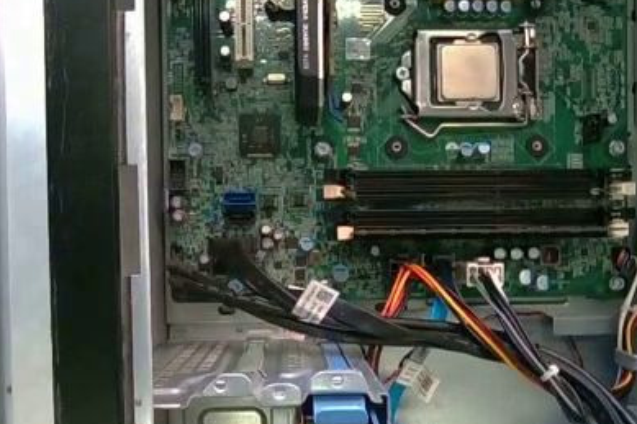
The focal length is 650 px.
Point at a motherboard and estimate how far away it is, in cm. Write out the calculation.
Location: (400, 84)
Edge pixels: (167, 86), (629, 86)
Size in pixels = 629 − 167 = 462 px
Real size ≈ 24.5 cm
Depth = focal length × real size / size in pixels = 650 × 24.5 / 462 = 34.5 cm
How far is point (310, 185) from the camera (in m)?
0.339
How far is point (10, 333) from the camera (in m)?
0.355
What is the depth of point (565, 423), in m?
0.367
